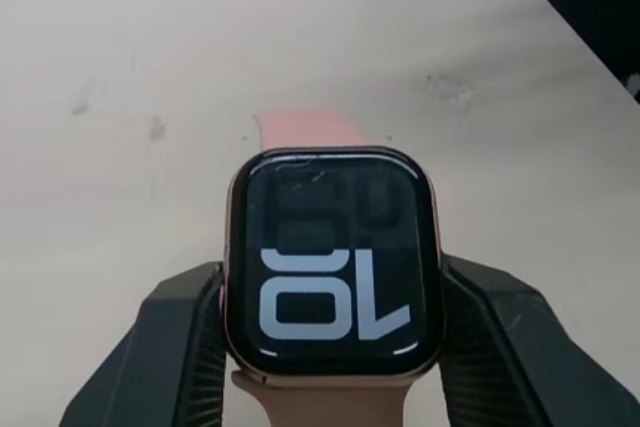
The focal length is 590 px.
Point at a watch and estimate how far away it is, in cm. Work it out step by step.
Location: (332, 295)
Edges: (228, 343), (439, 343)
Span in pixels = 439 - 228 = 211 px
Real span ≈ 3.1 cm
Depth = focal length × real span / span in pixels = 590 × 3.1 / 211 = 8.7 cm
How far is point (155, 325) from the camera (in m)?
0.076
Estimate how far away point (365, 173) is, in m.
0.099
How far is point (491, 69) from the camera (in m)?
0.300
